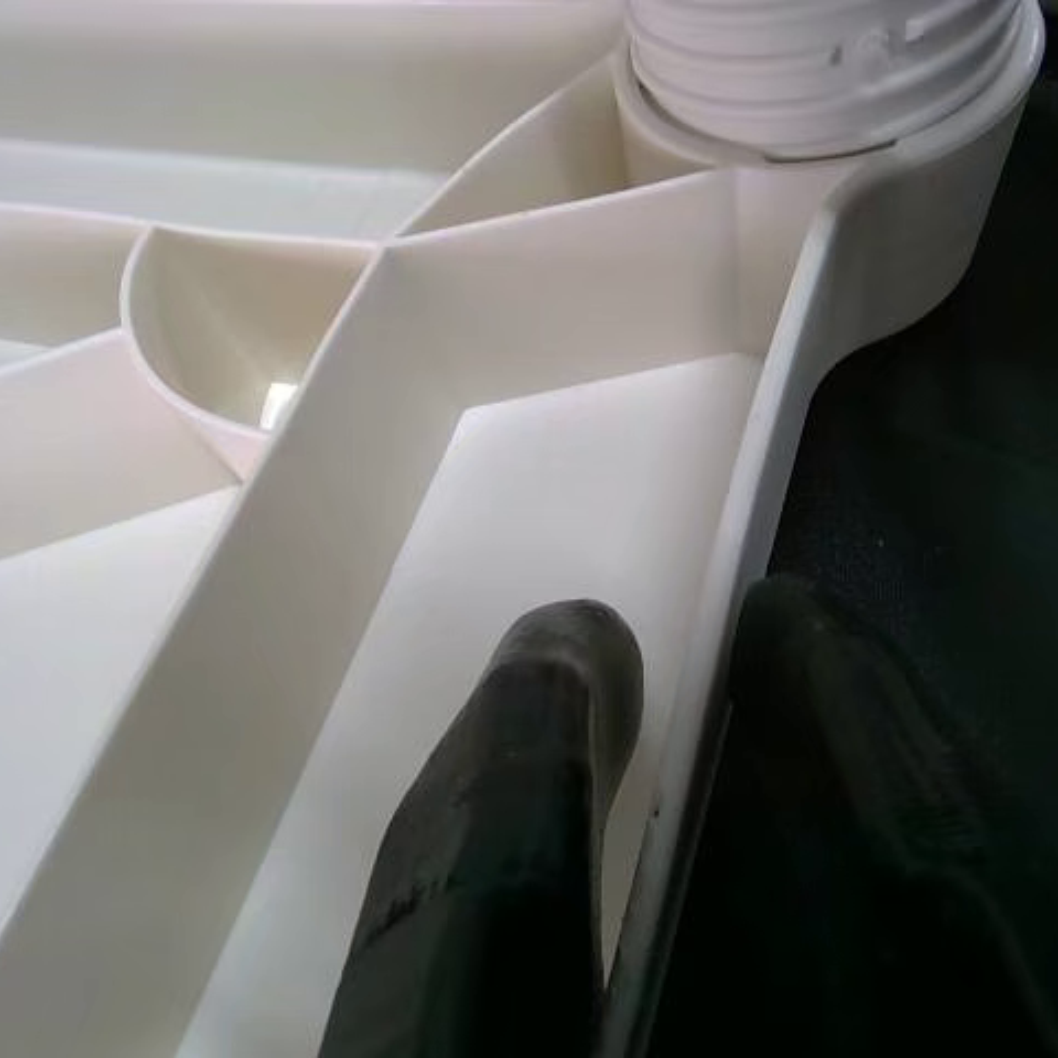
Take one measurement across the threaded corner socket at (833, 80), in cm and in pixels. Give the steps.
Actual span ≈ 4.6 cm
Edge pixels: (635, 80), (981, 80)
Span in the image = 981 − 635 = 346 px
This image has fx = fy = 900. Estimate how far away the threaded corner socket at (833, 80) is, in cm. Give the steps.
Depth = focal length × actual span / span in the image = 900 × 4.6 / 346 = 12.0 cm
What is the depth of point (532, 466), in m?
0.159
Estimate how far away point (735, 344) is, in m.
0.145
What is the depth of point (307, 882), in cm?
12.5
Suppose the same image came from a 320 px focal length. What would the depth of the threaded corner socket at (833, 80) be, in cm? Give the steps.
Depth = focal length × actual span / span in the image = 320 × 4.6 / 346 = 4.3 cm
